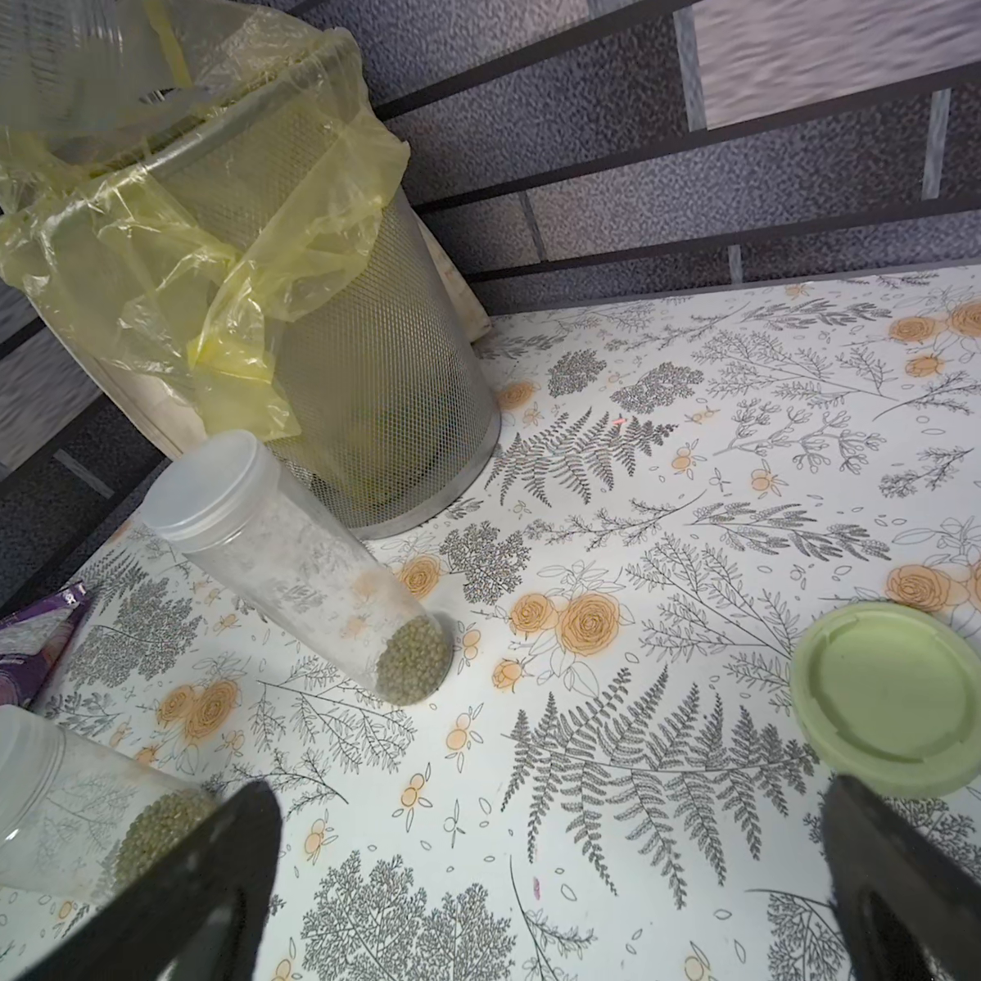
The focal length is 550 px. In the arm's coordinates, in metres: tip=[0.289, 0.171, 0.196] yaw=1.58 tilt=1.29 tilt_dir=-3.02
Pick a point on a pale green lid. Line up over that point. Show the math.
Pale green lid: at (894, 697)
Spot straight below the gripper: (711, 978)
Error right in the picture ~ 0.102 m
Error up in the picture ~ 0.088 m
Picture right, in the arm's axes = (cos(yaw), sin(yaw)) = (cos(1.58), sin(1.58)) = (-0.009, 1.000)
Picture up, in the arm's axes = (-sin(yaw), cos(yaw)) = (-1.000, -0.009)
Move = error right * picture right + error up * picture up = 0.102 * (-0.009, 1.000) + 0.088 * (-1.000, -0.009) = (-0.089, 0.101) m
Goal = tip + move = (0.289, 0.171) + (-0.089, 0.101) = (0.200, 0.272) m
Length of the move = sqrt((-0.089)**2 + 0.101**2) = 0.135 m
Lined up already (within 0.02 m)? 0.135 >= 0.02, so no
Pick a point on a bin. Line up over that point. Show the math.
Bin: at (362, 341)
Spot straight below the gripper: (711, 978)
Error right in the picture ~ -0.135 m
Error up in the picture ~ 0.281 m
Picture right, in the arm's axes = (cos(yaw), sin(yaw)) = (cos(1.58), sin(1.58)) = (-0.009, 1.000)
Picture up, in the arm's axes = (-sin(yaw), cos(yaw)) = (-1.000, -0.009)
Move = error right * picture right + error up * picture up = -0.135 * (-0.009, 1.000) + 0.281 * (-1.000, -0.009) = (-0.280, -0.138) m
Goal = tip + move = (0.289, 0.171) + (-0.280, -0.138) = (0.009, 0.033) m
Length of the move = sqrt((-0.280)**2 + (-0.138)**2) = 0.312 m
Lined up already (within 0.02 m)? 0.312 >= 0.02, so no
